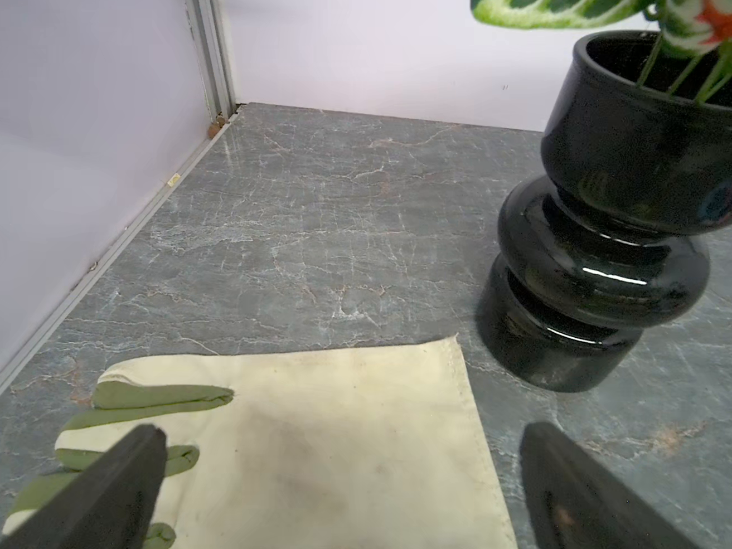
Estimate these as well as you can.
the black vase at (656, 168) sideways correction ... Right: 12.7 centimetres
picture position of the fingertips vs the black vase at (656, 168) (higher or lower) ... Lower
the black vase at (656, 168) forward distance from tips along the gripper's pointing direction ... 8.1 centimetres
